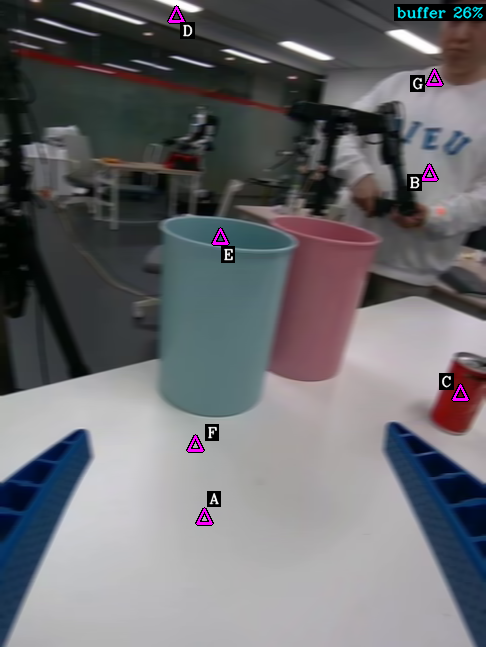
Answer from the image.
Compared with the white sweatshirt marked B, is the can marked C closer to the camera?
Yep
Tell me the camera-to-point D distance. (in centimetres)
Approx. 442.0 centimeters
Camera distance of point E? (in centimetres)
Approx. 49.9 centimeters
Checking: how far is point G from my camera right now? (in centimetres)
Approx. 100.5 centimeters
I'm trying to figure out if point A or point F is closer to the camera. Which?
Point A
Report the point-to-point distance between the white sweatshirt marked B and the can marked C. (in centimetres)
Approx. 75.2 centimeters
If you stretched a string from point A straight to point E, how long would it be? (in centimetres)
Approx. 31.9 centimeters
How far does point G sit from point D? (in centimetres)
Approx. 461.9 centimeters
